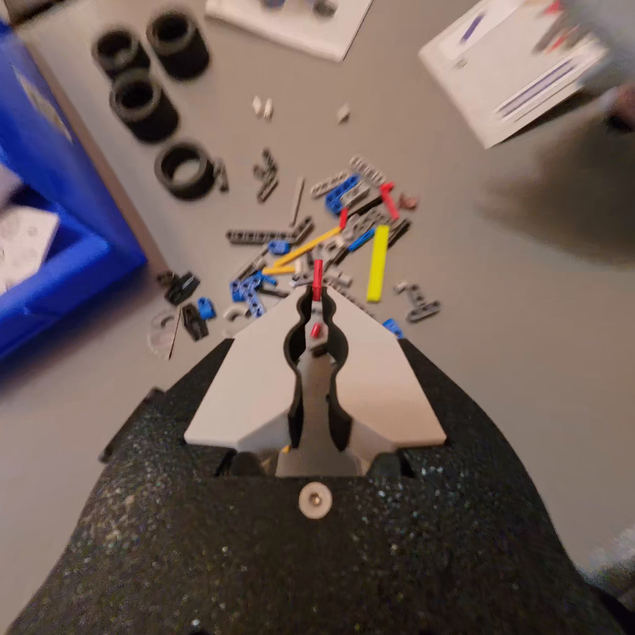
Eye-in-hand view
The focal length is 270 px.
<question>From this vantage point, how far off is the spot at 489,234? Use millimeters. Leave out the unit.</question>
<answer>194</answer>
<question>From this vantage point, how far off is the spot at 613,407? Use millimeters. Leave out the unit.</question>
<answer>171</answer>
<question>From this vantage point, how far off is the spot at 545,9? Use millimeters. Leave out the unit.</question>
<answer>193</answer>
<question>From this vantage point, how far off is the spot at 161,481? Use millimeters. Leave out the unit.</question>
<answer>56</answer>
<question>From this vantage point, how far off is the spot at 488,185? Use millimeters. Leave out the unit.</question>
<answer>199</answer>
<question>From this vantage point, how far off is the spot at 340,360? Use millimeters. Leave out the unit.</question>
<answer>104</answer>
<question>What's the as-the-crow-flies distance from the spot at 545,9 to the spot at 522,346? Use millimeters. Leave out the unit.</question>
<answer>245</answer>
